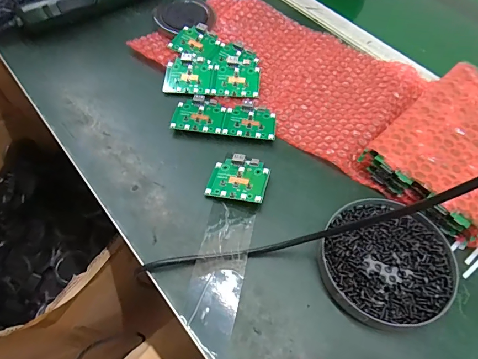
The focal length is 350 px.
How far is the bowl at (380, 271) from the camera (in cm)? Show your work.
Opposite edges: (318, 263), (457, 263)
Actual size: about 12.5 cm
Size in pixels = 457 - 318 = 139 px
Distance = focal length * actual size / size in pixels = 350 * 12.5 / 139 = 31.5 cm
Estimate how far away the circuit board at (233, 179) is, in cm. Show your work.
Opposite edges: (211, 173), (268, 182)
Actual size: about 6.0 cm
Size in pixels = sqrt((268 - 211)^2 + (182 - 173)^2) = 58 px
Distance = focal length * actual size / size in pixels = 350 * 6.0 / 58 = 36.2 cm
